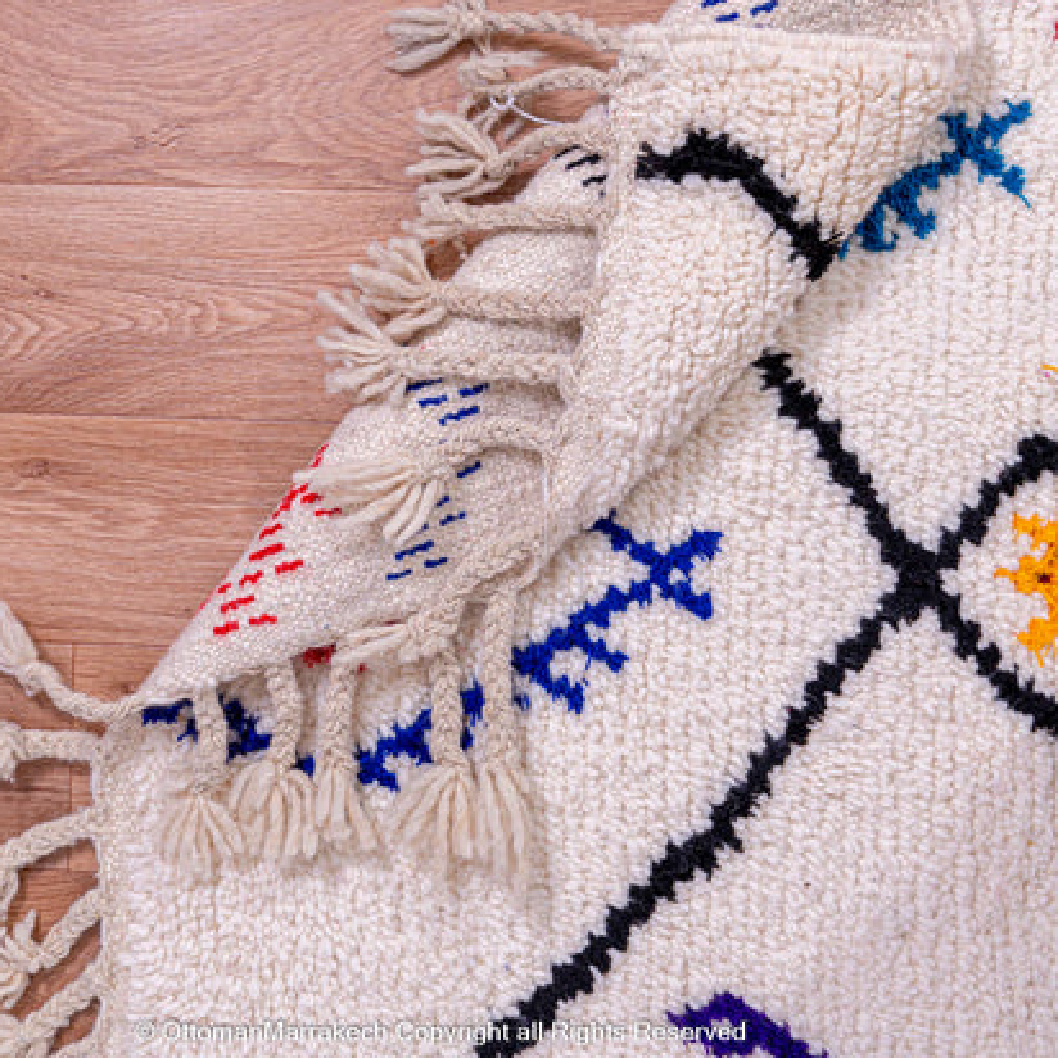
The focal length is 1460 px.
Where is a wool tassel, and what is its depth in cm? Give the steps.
Position in the image: (502, 748)
Endpoints: (496, 589), (517, 889)
Apparent size = √((517 − 496)² + (889 − 589)²) = 301 px
Actual size ≈ 12.0 cm
Distance = focal length × actual size ÷ apparent size = 1460 × 12.0 ÷ 301 = 58.2 cm
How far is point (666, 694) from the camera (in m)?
0.592
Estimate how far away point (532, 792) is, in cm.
59.6
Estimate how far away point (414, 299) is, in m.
0.611
